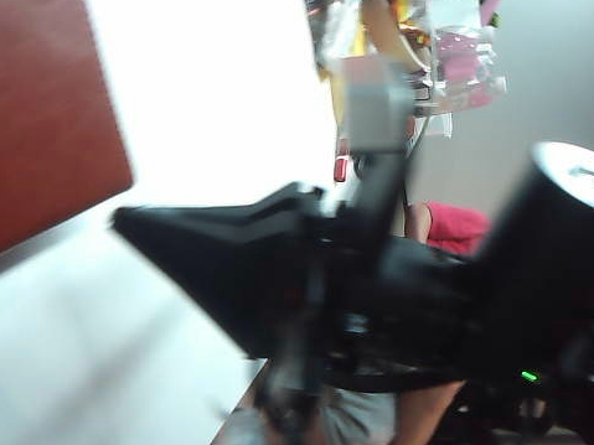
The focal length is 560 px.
What distance separates the point at <442, 171> from the camera? 332.7cm
what is distance between the point at <424, 370> and the point at <189, 53> 30.1cm
Determine whether the point at <58, 205> or the point at <122, 16> is closer to the camera. The point at <58, 205>
What's the camera's distance to the point at <189, 53>? 42.9cm
From this vantage point, how far off is the point at <424, 370>? 24.3cm
